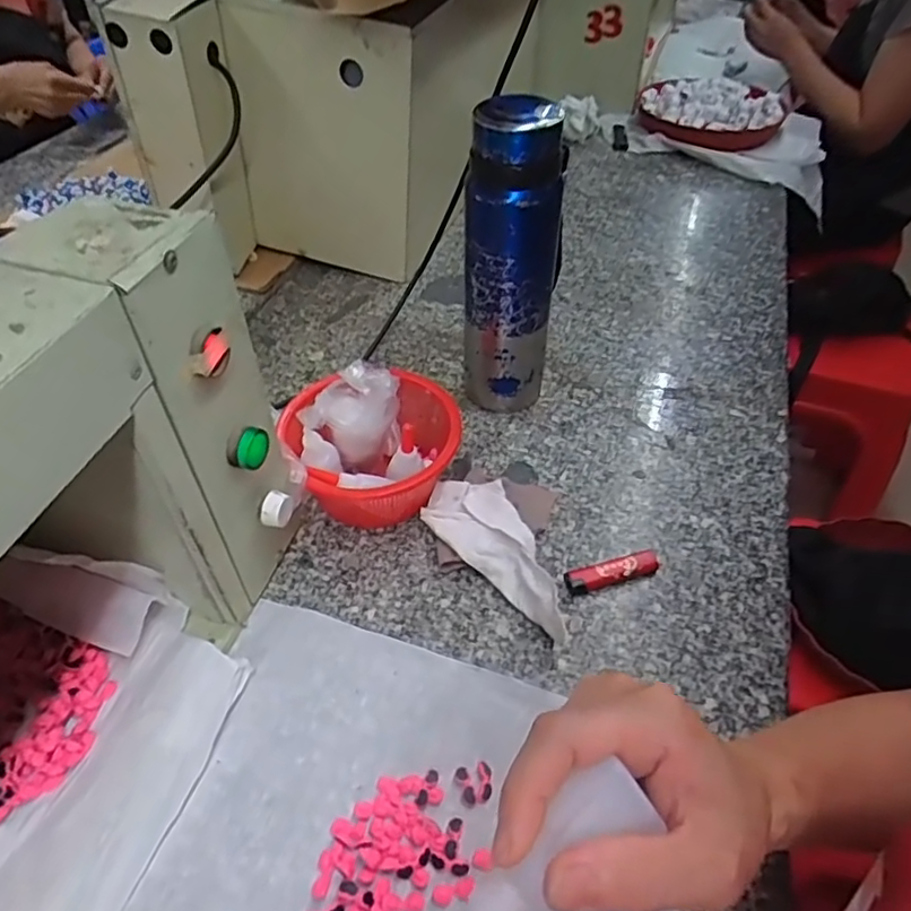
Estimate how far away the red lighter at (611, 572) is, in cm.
53.6
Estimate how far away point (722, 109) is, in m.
1.073
